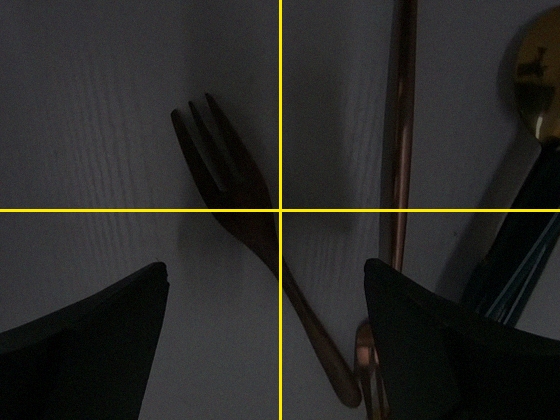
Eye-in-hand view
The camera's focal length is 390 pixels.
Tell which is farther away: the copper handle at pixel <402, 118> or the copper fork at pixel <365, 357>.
I think the copper fork.

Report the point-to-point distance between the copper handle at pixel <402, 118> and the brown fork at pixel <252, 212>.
Roughly 6.7 cm in a straight line.

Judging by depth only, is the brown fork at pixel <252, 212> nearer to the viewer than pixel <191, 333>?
yes

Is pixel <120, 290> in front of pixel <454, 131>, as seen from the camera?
yes

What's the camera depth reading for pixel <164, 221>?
Somewhere near 15.7 cm.

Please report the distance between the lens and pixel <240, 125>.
Approximately 14.4 cm.

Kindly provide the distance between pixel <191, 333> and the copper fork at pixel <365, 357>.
I'd say 8.5 cm.

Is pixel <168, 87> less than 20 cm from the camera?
yes

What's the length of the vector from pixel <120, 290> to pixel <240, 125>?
Around 7.1 cm, point to point.

